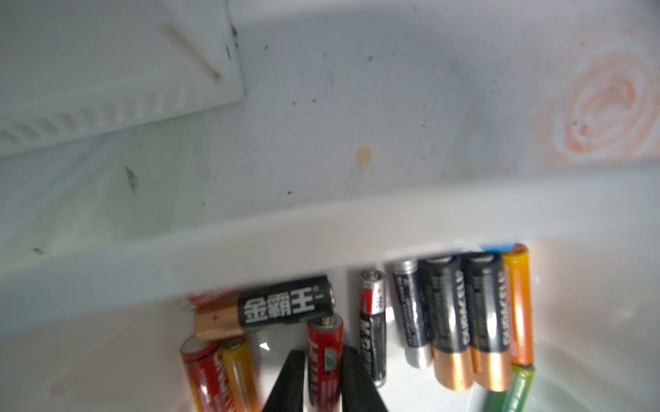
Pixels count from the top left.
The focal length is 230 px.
[request] Tell me the distance between the camera and point <559, 14>.
[reply] 7.3 centimeters
[request] Guess how far point <481, 24> is from the lens.
[reply] 7.3 centimeters
[request] Please compute the straight-line distance between point <174, 182> and point <429, 369>.
[reply] 11.9 centimeters
[request] From this vantage point, how far off is point <499, 40>?
[reply] 7.4 centimeters
[request] Point <174, 182> is how far from the camera?
[reply] 8.1 centimeters
[request] What is the true 3D distance from point <385, 97> to point <270, 198>?
[reply] 5.1 centimeters
[request] From the camera, how far is point <385, 97>?
[reply] 7.7 centimeters
[request] camera to point <270, 198> distance pls
[reply] 8.2 centimeters
